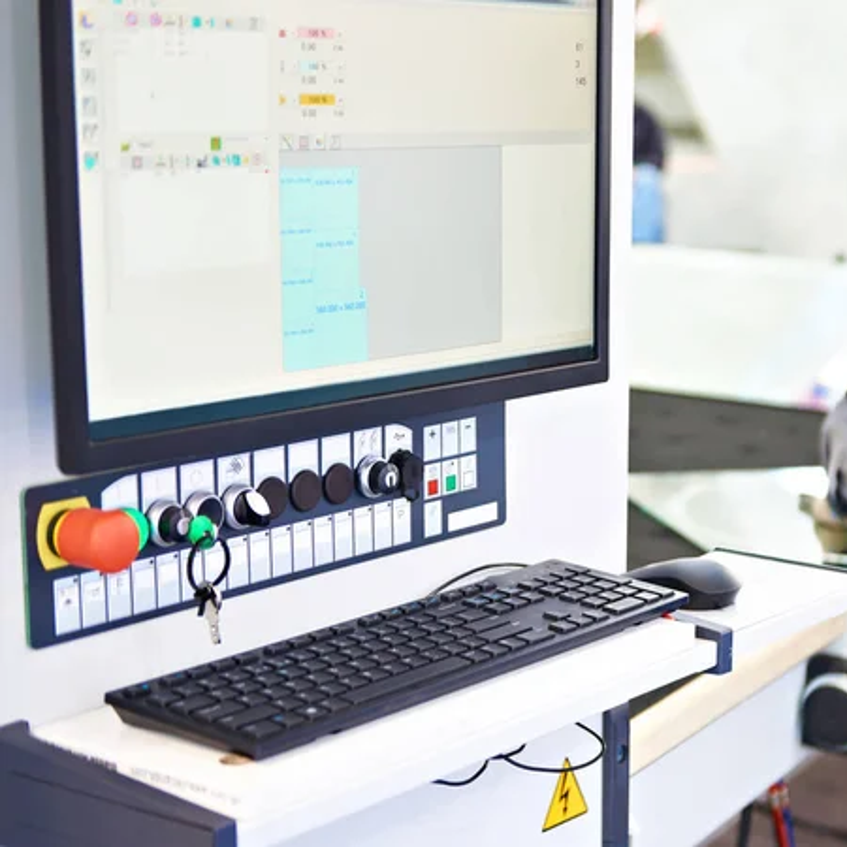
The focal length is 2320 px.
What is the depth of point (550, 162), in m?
1.833
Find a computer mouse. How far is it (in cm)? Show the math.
Pixel: (693, 582)
Edge pixels: (631, 571), (740, 590)
Size in pixels = sqrt((740 - 631)**2 + (590 - 571)**2) = 111 px
True size ~ 8.8 cm
Distance = focal length * true size / size in pixels = 2320 * 8.8 / 111 = 183.9 cm
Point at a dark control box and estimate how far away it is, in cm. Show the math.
Pixel: (262, 518)
Edge pixels: (29, 575), (503, 458)
Size in pixels = sqrt((503 - 29)**2 + (575 - 458)**2) = 488 px
True size ~ 36.6 cm
Distance = focal length * true size / size in pixels = 2320 * 36.6 / 488 = 174.0 cm
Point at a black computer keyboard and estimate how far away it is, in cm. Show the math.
Pixel: (388, 657)
Edge pixels: (128, 719), (682, 595)
Size in pixels = sqrt((682 - 128)**2 + (719 - 595)**2) = 568 px
True size ~ 39.9 cm
Distance = focal length * true size / size in pixels = 2320 * 39.9 / 568 = 163.0 cm
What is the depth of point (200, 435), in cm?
158.7
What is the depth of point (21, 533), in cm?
157.1
